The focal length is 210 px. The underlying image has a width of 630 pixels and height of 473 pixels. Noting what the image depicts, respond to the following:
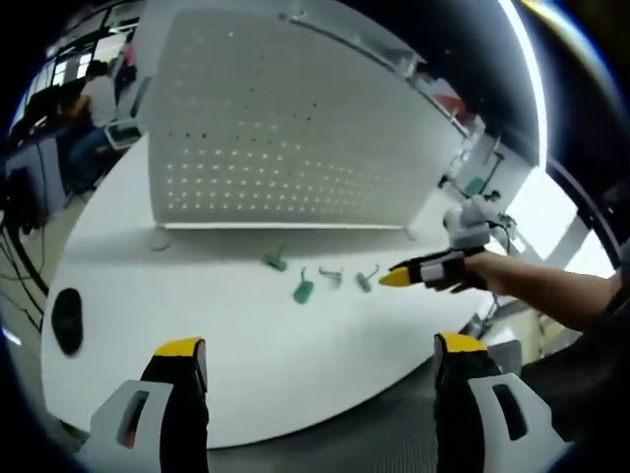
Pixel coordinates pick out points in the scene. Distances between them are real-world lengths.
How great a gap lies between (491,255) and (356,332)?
0.802 feet

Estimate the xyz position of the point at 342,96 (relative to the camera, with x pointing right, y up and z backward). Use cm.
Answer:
(4.0, 23.6, -28.0)

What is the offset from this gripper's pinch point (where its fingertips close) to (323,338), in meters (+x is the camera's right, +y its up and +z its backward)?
(0.011, -0.094, -0.164)

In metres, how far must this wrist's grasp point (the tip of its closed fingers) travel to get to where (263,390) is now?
0.166

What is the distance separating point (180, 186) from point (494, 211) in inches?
19.31

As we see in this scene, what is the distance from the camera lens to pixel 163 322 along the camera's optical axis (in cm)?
20.9

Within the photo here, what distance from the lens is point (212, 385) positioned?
181mm

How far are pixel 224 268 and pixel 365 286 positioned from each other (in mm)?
263

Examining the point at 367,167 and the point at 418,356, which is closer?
the point at 418,356

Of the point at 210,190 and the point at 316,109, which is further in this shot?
the point at 210,190

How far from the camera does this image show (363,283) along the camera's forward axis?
404 millimetres

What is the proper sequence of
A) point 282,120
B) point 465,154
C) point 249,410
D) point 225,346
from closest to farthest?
point 249,410 < point 225,346 < point 282,120 < point 465,154

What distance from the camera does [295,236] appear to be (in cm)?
43.8

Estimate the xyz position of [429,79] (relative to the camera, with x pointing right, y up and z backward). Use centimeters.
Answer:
(176.8, 255.1, -219.5)

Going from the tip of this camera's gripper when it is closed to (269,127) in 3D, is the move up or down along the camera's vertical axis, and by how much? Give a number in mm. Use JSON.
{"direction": "up", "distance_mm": 223}

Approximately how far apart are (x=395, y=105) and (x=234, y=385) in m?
0.518

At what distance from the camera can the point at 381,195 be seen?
0.501 m

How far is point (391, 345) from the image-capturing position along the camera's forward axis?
31.5 cm

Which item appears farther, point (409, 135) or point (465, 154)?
point (465, 154)

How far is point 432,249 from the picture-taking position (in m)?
0.647

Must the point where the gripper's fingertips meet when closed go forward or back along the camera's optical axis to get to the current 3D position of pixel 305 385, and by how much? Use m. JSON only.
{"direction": "forward", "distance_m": 0.100}

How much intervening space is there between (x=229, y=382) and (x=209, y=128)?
13.33 inches

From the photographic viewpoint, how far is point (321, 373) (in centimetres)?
24.4

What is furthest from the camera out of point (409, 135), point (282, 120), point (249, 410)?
point (409, 135)

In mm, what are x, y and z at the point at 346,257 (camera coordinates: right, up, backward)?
(63, -36, -450)

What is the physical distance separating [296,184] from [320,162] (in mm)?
61

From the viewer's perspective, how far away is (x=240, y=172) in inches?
12.44
